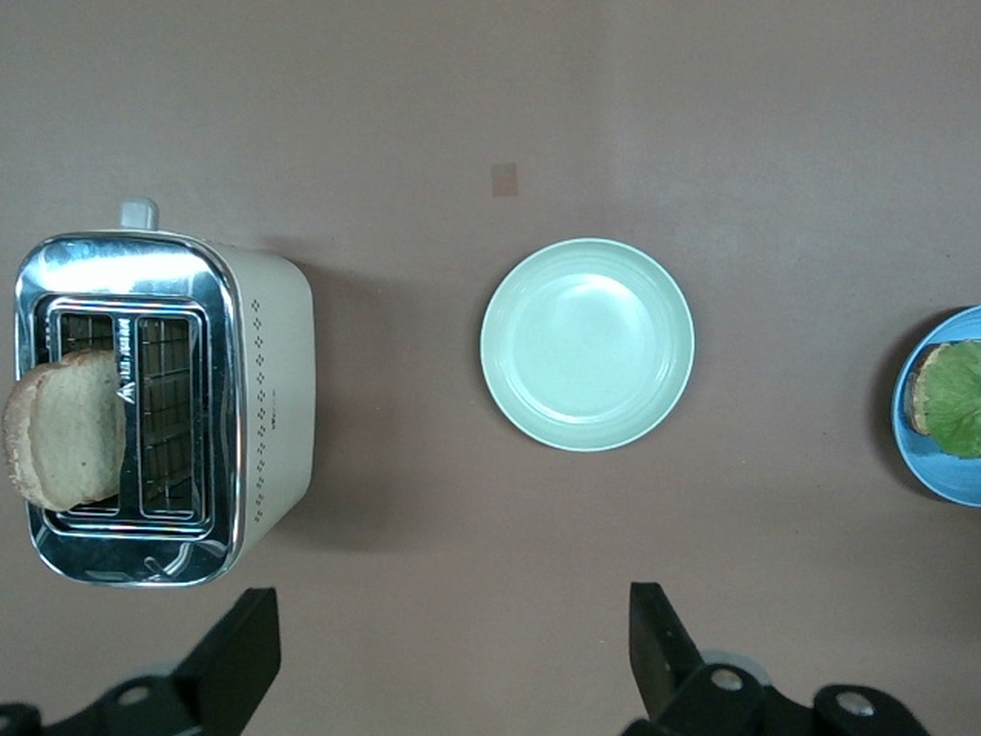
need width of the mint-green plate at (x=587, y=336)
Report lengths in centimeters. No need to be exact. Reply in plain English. I'd put it at 20 centimeters.
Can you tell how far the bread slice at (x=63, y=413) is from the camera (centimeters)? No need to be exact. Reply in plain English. 38 centimeters, roughly.
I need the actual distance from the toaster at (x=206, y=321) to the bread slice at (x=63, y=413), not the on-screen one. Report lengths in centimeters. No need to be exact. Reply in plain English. Straight line: 11 centimeters.
